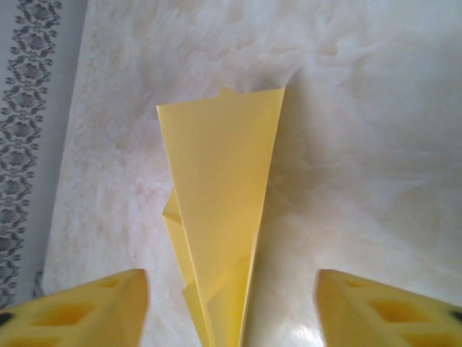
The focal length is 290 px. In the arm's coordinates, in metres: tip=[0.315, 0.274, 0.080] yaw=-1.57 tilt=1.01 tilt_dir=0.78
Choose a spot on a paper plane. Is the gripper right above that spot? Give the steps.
Paper plane: pixel (220, 217)
Where the gripper would land: (337, 266)
Error right in the image ≈ -0.045 m
Error up in the image ≈ 0.025 m
Image right, in the arm's axes = (cos(yaw), sin(yaw)) = (cos(-1.57), sin(-1.57)) = (0.001, -1.000)
Image up, in the arm's axes = (-sin(yaw), cos(yaw)) = (1.000, 0.001)
Move = error right × image right + error up × image up = -0.045 × (0.001, -1.000) + 0.025 × (1.000, 0.001) = (0.025, 0.045) m
Goal = tip + move = (0.315, 0.274) + (0.025, 0.045) = (0.340, 0.319) m
Distance to move = √(0.025² + 0.045²) = 0.051 m
Lined up (within 0.02 m)? 0.051 ≥ 0.02, so no
